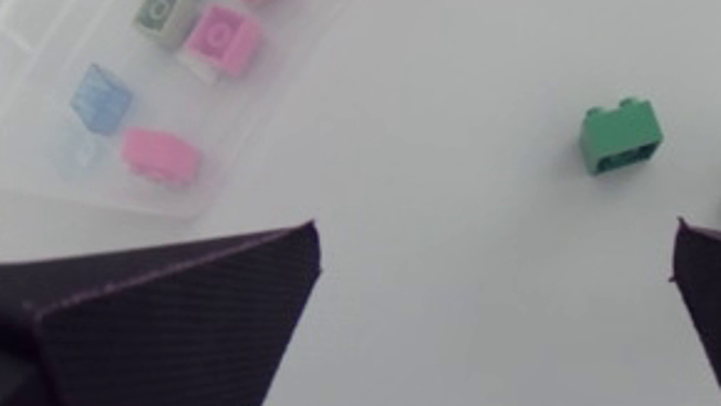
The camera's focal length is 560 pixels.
What's the camera's distance to the spot at (x=655, y=399) (centimeters)? Number only.
21.8
What's the camera's distance to the spot at (x=139, y=6) (centimeters)? Number only.
17.8
What's the camera's distance to the spot at (x=432, y=85) (centimeters)? Number only.
27.8
